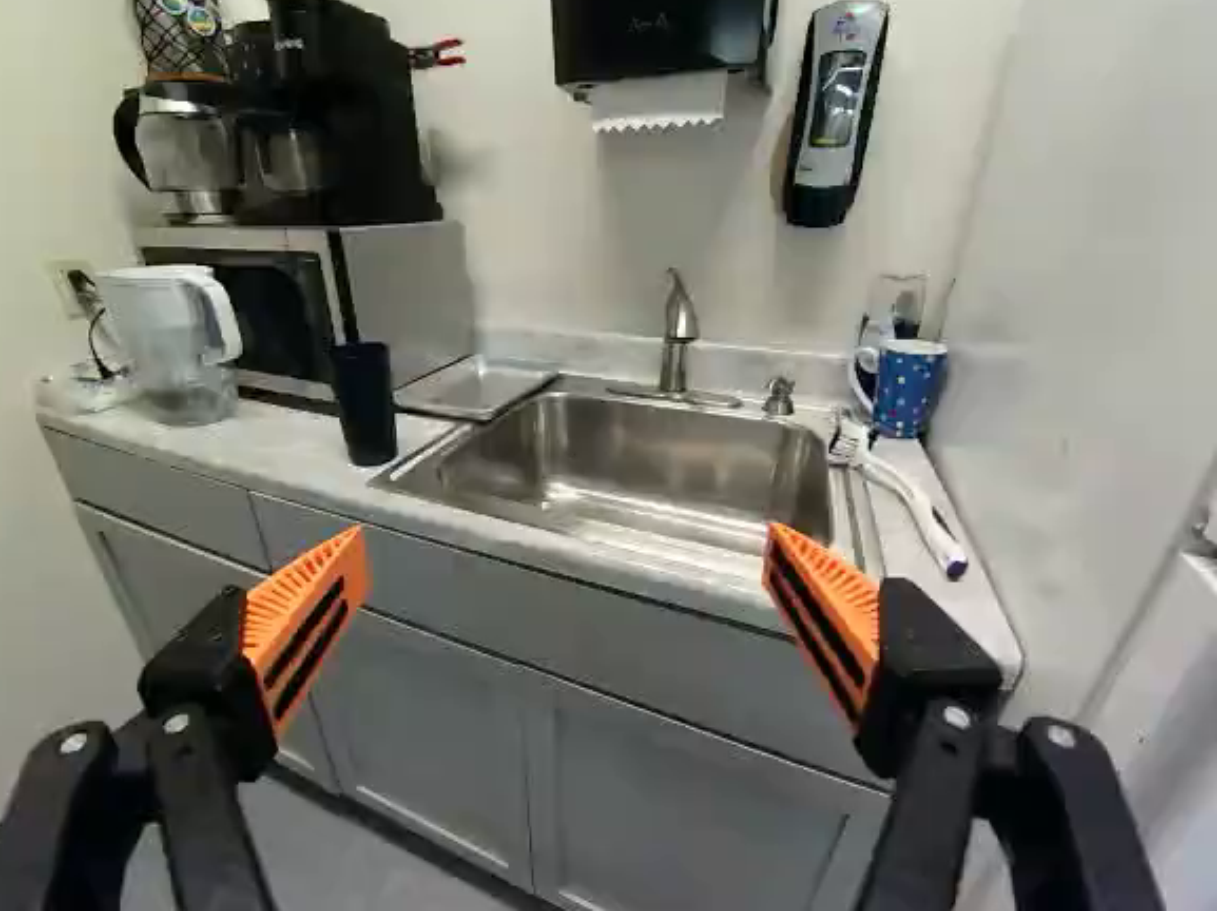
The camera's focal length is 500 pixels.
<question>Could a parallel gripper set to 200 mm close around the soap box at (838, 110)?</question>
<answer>yes</answer>
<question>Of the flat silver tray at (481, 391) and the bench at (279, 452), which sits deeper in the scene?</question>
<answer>the flat silver tray</answer>
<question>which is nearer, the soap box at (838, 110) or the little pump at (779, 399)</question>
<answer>the soap box</answer>
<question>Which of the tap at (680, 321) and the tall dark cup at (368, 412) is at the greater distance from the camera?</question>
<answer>the tap</answer>
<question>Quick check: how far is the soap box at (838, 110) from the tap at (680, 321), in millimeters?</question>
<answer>approximately 380 mm</answer>
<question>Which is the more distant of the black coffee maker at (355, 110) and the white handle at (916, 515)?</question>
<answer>the black coffee maker</answer>
